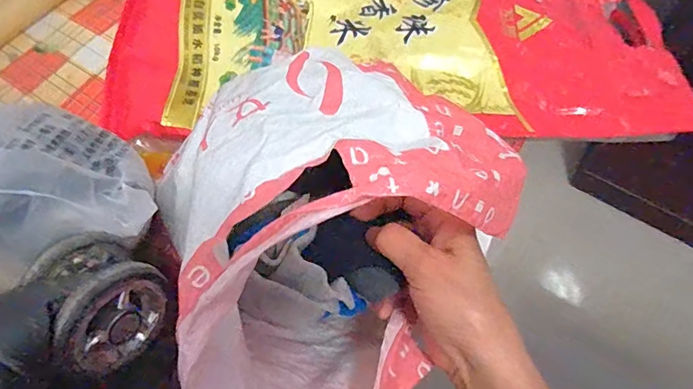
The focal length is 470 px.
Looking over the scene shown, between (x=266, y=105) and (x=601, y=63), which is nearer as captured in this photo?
(x=266, y=105)

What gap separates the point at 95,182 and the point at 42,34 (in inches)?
16.42

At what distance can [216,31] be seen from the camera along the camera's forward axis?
47.1cm

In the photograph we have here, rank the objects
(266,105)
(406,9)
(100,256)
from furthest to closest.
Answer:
(406,9)
(266,105)
(100,256)

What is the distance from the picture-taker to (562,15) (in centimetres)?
48.6

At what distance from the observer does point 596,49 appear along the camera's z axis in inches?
18.73

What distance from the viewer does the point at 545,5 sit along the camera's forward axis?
487 millimetres

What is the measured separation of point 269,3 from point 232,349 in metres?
0.400

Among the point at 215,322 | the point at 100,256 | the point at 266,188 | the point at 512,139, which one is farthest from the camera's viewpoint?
the point at 512,139

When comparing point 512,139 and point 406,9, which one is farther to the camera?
point 406,9

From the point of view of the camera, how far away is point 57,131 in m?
0.237

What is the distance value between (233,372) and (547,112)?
388 mm

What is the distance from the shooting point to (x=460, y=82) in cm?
46.8

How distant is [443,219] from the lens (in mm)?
281

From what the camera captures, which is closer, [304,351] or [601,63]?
[304,351]

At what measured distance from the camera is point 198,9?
0.476 meters

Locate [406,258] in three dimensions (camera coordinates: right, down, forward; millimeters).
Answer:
(33, 36, 269)

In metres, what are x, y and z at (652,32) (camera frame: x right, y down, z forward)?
(0.317, -0.170, 0.493)

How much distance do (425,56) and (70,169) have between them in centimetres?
36.3

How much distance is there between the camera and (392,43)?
47.8cm

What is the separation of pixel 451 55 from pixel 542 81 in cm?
9.2

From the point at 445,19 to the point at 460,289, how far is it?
0.333 metres

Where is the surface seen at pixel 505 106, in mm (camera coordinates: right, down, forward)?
(154, -86, 460)
